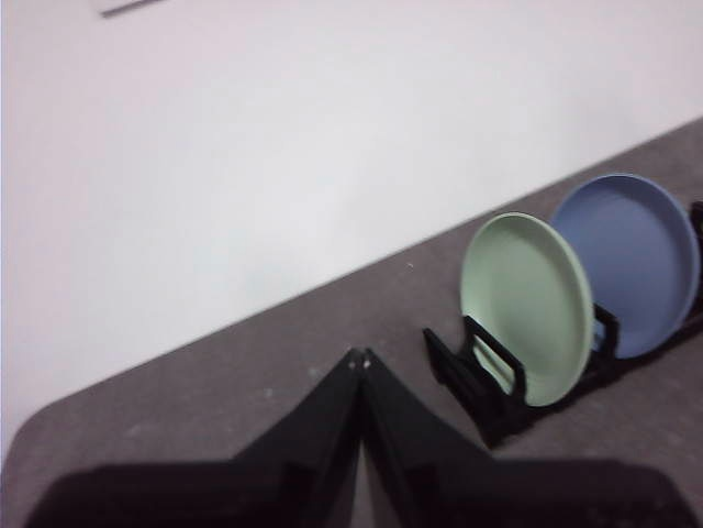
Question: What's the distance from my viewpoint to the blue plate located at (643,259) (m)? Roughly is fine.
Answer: 0.53 metres

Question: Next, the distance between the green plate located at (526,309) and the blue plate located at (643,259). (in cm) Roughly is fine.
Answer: 13 centimetres

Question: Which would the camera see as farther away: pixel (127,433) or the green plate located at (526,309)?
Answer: pixel (127,433)

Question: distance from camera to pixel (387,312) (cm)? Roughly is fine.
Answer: 73 centimetres

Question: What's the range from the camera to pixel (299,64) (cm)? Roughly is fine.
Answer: 73 centimetres

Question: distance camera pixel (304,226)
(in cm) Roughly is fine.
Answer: 80 centimetres

